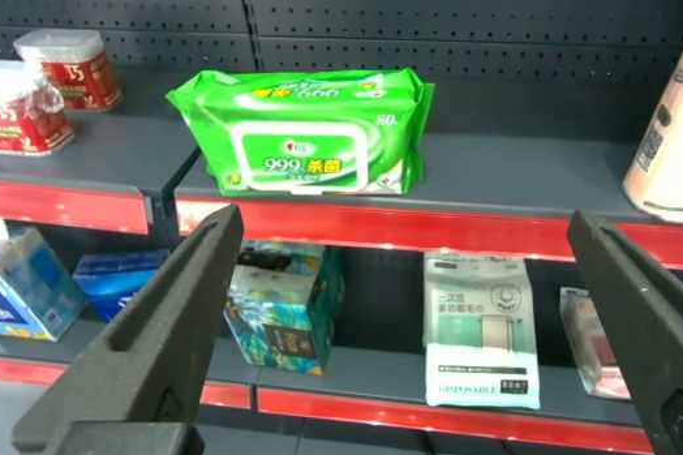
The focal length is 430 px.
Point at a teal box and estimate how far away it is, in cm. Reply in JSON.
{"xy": [21, 297], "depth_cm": 65.4}
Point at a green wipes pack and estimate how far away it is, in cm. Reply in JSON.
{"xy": [300, 132], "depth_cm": 34.5}
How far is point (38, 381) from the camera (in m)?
0.707
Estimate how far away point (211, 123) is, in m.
0.350
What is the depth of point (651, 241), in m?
0.389
